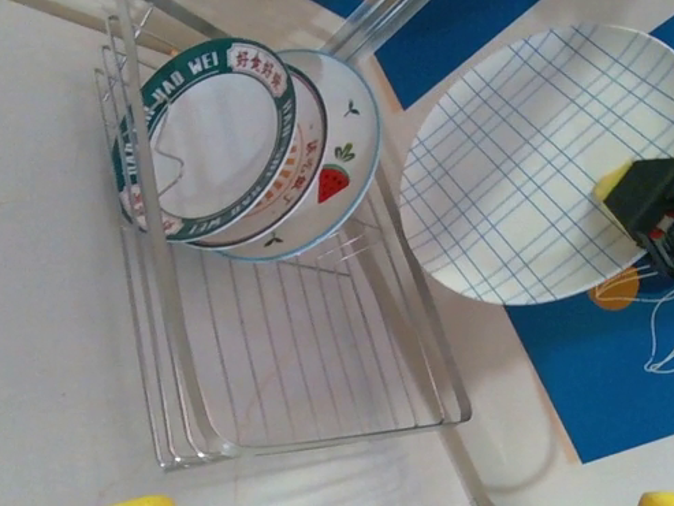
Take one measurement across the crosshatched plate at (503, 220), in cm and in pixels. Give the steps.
Real size ≈ 24.6 cm
Edges: (464, 294), (633, 30)
Size in the image = sqrt((633 - 464)^2 + (294 - 30)^2) = 313 px
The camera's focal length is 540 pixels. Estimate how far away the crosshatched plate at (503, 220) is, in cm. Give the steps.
Distance from the camera = focal length * real size / size in the image = 540 * 24.6 / 313 = 42.4 cm
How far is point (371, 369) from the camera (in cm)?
63.9
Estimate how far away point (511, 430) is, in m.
0.723
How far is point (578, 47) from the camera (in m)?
0.447
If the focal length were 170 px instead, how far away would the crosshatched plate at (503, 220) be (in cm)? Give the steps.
Distance from the camera = focal length * real size / size in the image = 170 * 24.6 / 313 = 13.4 cm
